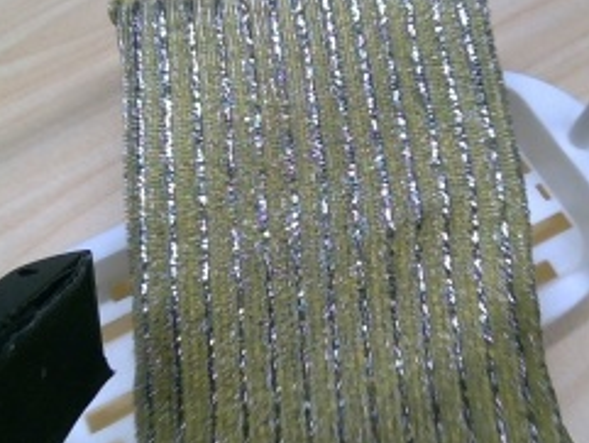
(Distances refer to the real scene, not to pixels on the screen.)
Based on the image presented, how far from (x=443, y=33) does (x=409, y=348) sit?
0.245 ft

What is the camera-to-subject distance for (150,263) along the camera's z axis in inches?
4.35

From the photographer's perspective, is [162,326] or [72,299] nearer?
[72,299]

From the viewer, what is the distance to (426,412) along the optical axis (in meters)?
0.100

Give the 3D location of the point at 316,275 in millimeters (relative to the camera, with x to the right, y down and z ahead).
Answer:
(5, 11, 109)

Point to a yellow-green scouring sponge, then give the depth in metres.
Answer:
[331, 253], 0.110 metres

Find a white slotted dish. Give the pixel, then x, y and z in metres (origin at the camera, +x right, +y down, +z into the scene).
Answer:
[585, 194], at (0.070, -0.006, 0.125)

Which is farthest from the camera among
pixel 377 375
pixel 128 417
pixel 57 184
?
pixel 57 184

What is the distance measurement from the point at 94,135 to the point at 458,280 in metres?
0.119

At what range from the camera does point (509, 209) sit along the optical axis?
11.1 cm

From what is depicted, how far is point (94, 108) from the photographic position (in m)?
0.170

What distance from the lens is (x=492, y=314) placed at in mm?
105

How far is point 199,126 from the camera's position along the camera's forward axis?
120mm

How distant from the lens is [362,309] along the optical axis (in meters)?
0.107

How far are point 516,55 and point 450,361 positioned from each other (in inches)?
4.35

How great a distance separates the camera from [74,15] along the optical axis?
184 mm

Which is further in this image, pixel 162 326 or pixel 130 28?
pixel 130 28

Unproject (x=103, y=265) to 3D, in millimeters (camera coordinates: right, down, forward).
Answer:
(-46, 11, 130)
